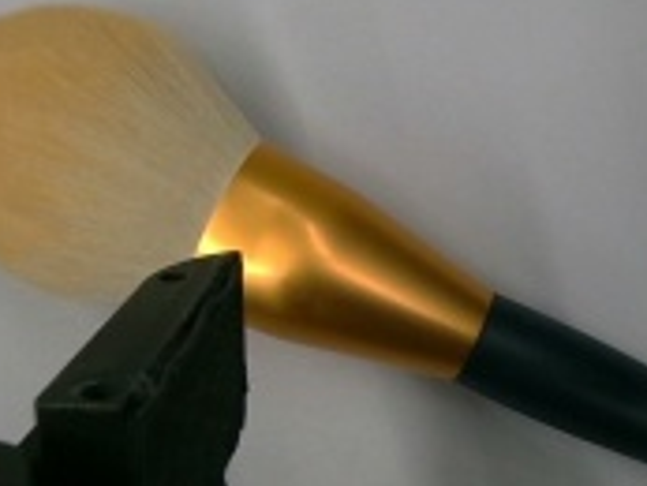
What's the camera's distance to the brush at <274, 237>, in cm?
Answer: Somewhere near 13.2 cm.
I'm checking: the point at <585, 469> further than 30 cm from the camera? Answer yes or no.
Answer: No
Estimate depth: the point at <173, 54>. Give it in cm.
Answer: The camera is 13.6 cm from the point at <173, 54>.
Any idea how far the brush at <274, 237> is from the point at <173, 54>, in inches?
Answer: The distance is about 1.4 in.
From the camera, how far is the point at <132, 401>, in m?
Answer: About 0.068 m from the camera.
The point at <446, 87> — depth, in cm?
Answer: That's 15.1 cm.
